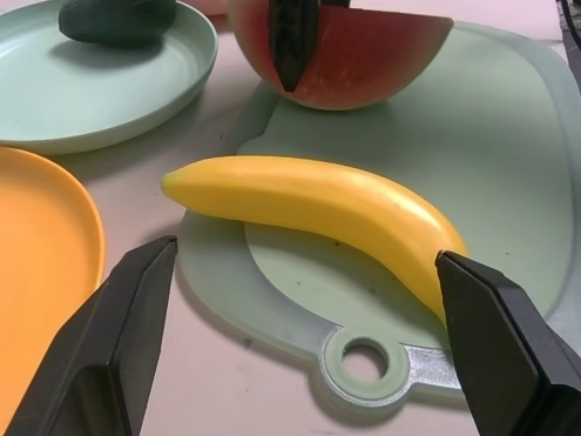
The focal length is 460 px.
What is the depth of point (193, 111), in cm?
32.0
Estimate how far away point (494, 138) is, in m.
0.291
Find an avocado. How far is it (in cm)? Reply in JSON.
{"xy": [119, 5], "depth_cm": 33.6}
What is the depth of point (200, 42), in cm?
35.4
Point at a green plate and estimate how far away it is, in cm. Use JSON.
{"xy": [22, 86], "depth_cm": 33.5}
